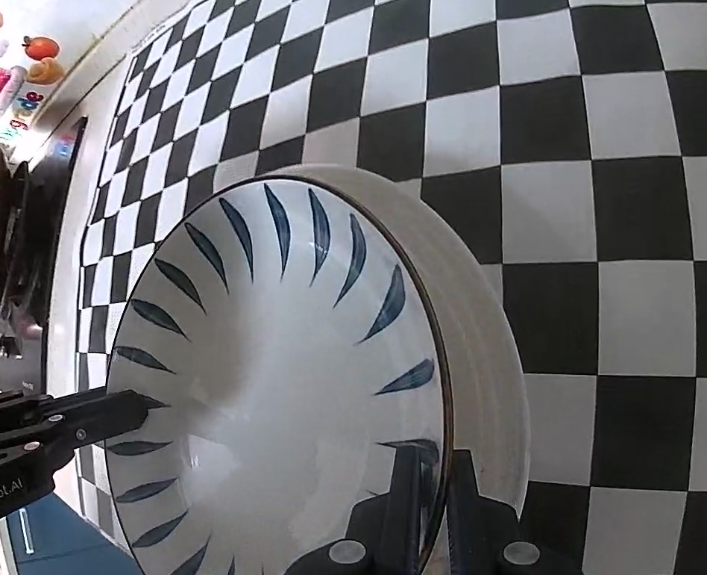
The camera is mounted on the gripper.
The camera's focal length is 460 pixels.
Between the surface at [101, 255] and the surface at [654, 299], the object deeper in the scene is the surface at [101, 255].
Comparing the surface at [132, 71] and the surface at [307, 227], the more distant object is the surface at [132, 71].
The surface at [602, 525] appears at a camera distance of 14cm.
